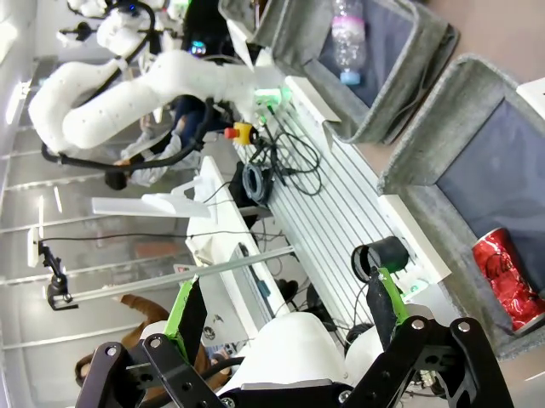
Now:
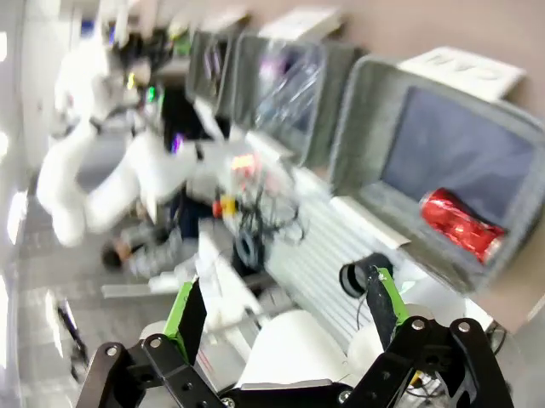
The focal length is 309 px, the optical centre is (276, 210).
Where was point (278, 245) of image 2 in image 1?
[288, 190]
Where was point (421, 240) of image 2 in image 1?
[460, 269]
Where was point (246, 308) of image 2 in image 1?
[240, 245]
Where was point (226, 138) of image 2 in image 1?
[253, 62]
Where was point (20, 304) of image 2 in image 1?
[10, 199]
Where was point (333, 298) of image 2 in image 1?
[337, 266]
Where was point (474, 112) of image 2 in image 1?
out of view
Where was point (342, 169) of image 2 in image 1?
[399, 166]
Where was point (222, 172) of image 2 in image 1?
[243, 97]
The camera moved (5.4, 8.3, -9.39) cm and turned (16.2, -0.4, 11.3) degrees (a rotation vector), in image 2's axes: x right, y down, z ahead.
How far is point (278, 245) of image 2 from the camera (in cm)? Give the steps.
In image 1: (288, 190)
Lens distortion: small
With the camera's turn undone = (288, 190) rotated by (-16.2, 0.4, -11.3) degrees = (295, 276)
Parallax in y = 276 − 245 = 31 px
Pixels from centre = 276 − 210 = 66 px
Depth = (focal length × move down − pixels from centre × move ahead) / parallax = (309 × 8.3 − 66 × (-9.39)) / 31 = (2564.7 − (-619.74)) / 31 = 3184.44 / 31 = 102.7 cm
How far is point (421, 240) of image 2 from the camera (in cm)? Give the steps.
In image 1: (460, 269)
Lens distortion: too large to triangulate
Depth by eye ≈ 42.4 cm
